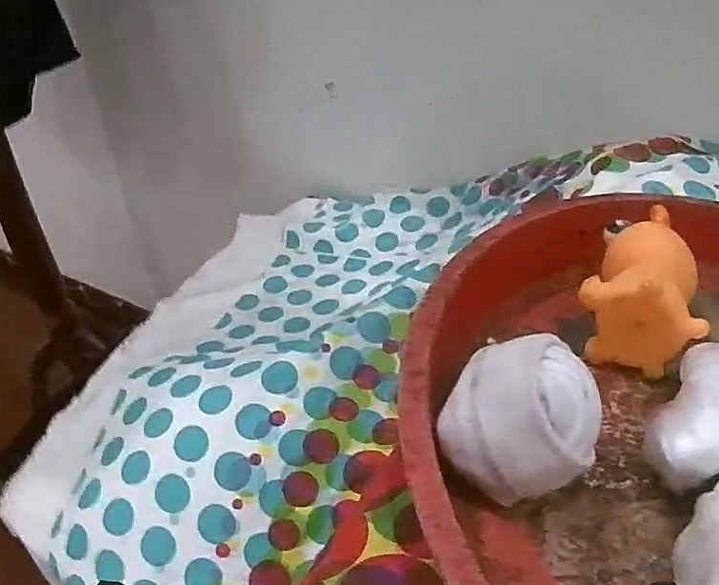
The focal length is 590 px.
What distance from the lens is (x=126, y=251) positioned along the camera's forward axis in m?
1.070

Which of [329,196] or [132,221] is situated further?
[132,221]

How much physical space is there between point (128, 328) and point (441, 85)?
0.886 meters

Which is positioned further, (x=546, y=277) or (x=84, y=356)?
(x=84, y=356)

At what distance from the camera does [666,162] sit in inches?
14.98

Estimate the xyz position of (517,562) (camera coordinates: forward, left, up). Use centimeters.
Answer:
(17.0, -5.1, -8.6)

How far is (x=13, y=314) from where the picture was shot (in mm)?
1389

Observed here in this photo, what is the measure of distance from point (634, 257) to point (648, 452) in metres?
0.091

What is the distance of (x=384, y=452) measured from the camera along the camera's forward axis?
1.161 feet

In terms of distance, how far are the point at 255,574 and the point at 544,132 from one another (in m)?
0.448

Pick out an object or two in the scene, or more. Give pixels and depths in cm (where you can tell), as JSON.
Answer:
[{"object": "round red tray", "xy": [467, 534]}, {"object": "orange toy bear", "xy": [638, 296], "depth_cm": 21.5}, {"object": "coat stand", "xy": [9, 201], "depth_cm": 75.8}]

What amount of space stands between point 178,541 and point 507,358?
0.248 m

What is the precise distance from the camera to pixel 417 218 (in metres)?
0.592

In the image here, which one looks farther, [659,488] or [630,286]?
[630,286]

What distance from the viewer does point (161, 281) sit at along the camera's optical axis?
1.050 m

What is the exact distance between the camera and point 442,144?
0.595 m

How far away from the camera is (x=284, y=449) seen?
0.355m

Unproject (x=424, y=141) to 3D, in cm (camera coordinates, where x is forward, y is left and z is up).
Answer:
(60.6, -6.6, 16.1)
